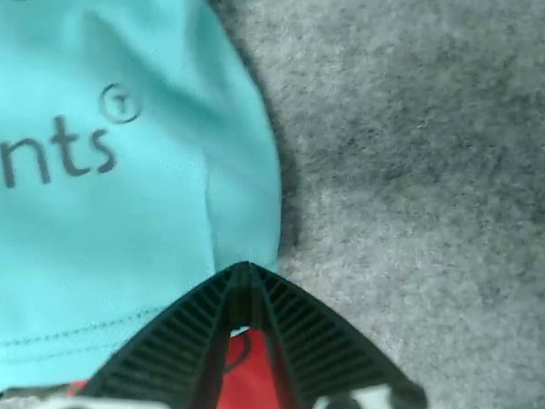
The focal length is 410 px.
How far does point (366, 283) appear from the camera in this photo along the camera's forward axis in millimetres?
182

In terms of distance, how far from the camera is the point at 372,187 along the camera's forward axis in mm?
176

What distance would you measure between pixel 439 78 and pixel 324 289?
0.100 meters

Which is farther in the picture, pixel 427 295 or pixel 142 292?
pixel 427 295

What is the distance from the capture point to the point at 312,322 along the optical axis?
99 mm

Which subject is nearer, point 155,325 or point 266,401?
point 155,325

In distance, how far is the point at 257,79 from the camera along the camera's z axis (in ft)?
0.573

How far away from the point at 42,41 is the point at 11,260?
61 mm

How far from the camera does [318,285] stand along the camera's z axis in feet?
0.609

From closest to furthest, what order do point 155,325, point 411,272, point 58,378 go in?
point 155,325 → point 58,378 → point 411,272

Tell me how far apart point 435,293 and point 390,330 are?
0.025m

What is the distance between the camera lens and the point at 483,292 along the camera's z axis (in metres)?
0.176

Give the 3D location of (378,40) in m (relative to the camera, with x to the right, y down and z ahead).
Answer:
(0.042, -0.065, 0.166)

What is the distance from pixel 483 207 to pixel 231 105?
0.111 m

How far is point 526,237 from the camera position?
17.1 cm

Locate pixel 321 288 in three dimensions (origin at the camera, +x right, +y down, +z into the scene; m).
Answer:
(0.022, 0.037, 0.186)

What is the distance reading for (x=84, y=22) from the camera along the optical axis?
12.6 centimetres

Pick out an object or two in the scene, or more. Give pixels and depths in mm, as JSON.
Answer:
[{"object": "teal shirt", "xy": [101, 187], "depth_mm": 120}]
